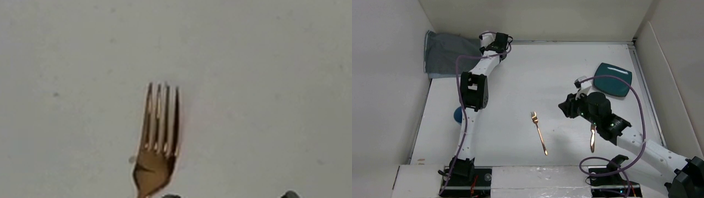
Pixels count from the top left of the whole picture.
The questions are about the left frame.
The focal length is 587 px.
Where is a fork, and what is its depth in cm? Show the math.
Pixel: (157, 148)
Edges: (138, 150), (176, 157)
Span in pixels = sqrt((176 - 138)^2 + (157 - 150)^2) = 39 px
Physical span: about 2.2 cm
Distance from the camera = focal length * physical span / span in pixels = 587 * 2.2 / 39 = 33.1 cm
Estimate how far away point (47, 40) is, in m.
0.370
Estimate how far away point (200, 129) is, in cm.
32.4
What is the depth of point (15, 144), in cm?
35.5
